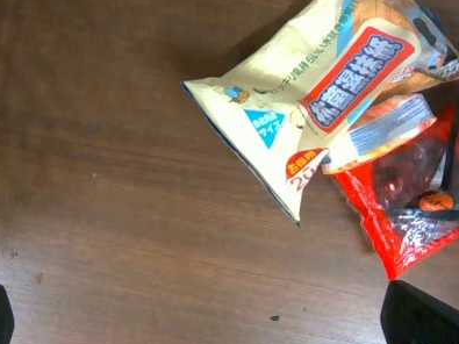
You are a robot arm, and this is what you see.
The lateral shift required before the jaws line up with the yellow snack bag at pixel (363, 51) is 12 centimetres right.
In the gripper's forward direction, the gap from the tips to the yellow snack bag at pixel (363, 51) measures 22 centimetres.
To bring the jaws onto the yellow snack bag at pixel (363, 51) vertically in the wrist view, the gripper should travel 3 centimetres up.
